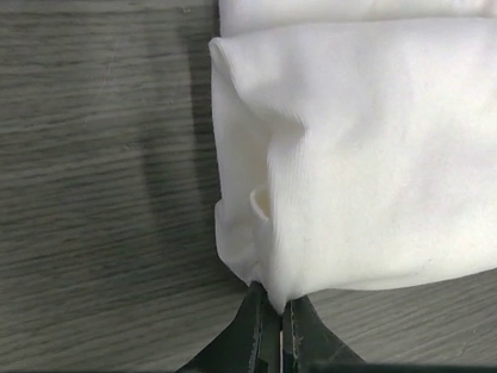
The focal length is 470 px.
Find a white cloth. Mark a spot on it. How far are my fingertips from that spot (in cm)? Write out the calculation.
Where the fingertips would meet: at (279, 296), depth ≈ 14.9 cm
White cloth: at (409, 151), depth ≈ 13.2 cm
Ahead = object depth − fingertip depth = 13.2 − 14.9 = -1.7 cm
Right of the fingertips ≈ 3.7 cm
Down from the fingertips ≈ -4.3 cm
Distance = √(ahead² + right² + down²) = √((-1.7)² + 3.7² + (-4.3)²) = 5.9 cm
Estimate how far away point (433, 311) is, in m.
0.200
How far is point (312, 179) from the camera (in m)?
0.120
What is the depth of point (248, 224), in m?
0.133
